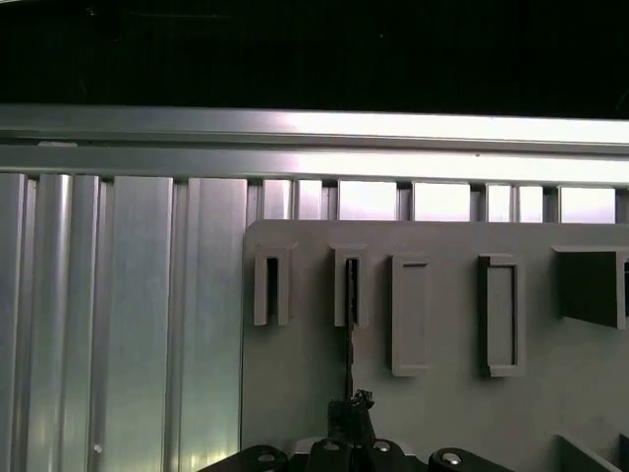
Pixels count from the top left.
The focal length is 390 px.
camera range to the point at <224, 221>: 202 millimetres
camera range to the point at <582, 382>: 199 millimetres
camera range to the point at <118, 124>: 201 millimetres
